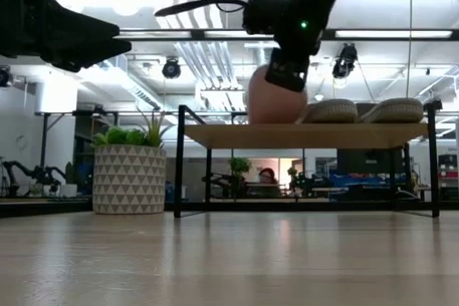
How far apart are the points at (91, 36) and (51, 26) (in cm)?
3.9
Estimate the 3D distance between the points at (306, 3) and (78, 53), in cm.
31.7
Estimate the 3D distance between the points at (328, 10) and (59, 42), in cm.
32.0
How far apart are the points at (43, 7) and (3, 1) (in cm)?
3.5
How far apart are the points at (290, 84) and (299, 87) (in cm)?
1.3
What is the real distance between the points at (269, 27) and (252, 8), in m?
0.040
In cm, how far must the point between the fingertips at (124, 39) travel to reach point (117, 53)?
3.9
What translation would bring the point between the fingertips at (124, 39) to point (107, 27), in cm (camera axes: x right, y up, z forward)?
0.0, -0.1, -4.1
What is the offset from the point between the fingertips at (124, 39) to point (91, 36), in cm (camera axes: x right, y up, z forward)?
-1.5, -1.4, -4.8
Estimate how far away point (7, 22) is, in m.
0.318
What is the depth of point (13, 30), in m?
0.320
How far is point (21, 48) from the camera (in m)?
0.389
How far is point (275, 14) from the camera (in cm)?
44.2
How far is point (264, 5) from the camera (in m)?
0.456
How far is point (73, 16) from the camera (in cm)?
36.8
